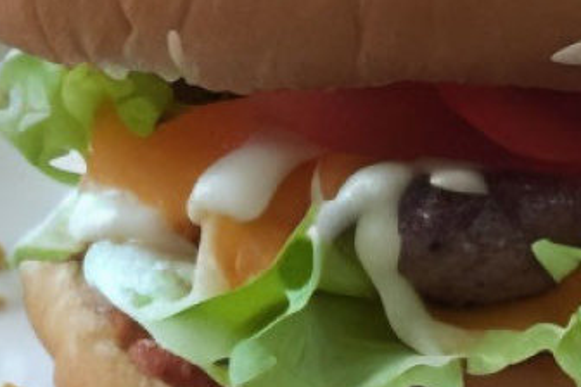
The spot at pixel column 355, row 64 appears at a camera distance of 256 mm.
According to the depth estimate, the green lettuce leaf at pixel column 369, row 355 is 267 mm from the camera.
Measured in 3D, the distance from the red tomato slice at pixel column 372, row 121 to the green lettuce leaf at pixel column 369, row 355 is 24 mm.
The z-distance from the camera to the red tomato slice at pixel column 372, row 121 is 268 mm.
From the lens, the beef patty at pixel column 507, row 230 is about 262 mm away.
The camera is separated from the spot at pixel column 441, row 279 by 264 mm.
